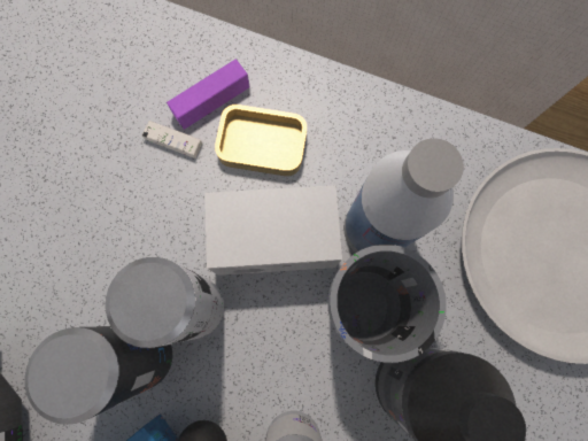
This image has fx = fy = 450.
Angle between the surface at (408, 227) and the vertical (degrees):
24
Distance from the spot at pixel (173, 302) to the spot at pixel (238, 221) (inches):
4.2
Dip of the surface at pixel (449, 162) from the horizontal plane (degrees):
0
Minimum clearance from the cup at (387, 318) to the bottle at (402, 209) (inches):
0.3
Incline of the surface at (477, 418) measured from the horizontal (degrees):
0
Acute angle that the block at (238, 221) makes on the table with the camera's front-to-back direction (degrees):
83
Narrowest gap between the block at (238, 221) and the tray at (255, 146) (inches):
1.1
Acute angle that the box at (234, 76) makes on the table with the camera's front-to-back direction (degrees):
51
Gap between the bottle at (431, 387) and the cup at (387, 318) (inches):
0.3
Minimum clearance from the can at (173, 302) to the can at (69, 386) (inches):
0.2
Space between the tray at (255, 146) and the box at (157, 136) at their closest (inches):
0.6
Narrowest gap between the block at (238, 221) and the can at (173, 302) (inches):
0.3
